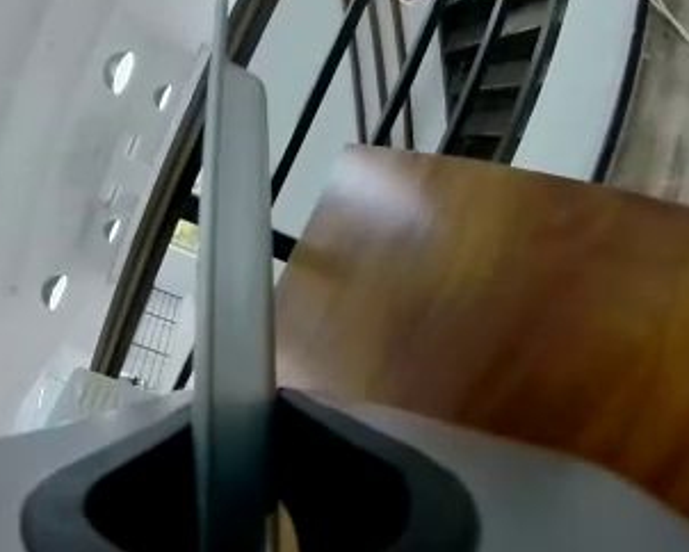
Do you think pixel x=423, y=106 or pixel x=311, y=345 is closer to the camera?

pixel x=311, y=345

Give me the direct distance from pixel x=493, y=208 to pixel x=350, y=83.

2118 mm

Please tell me the depth of pixel x=361, y=49 as seen from the camera.

1965 mm

Can you tell if pixel x=493, y=208 is closer to the camera than pixel x=350, y=83?

yes

Give me the depth of pixel x=496, y=372.

211 mm

So is pixel x=425, y=306 further from the camera than 540 mm, would you say?

no

Using depth, how far is pixel x=425, y=306 from pixel x=361, y=49?

2232 mm

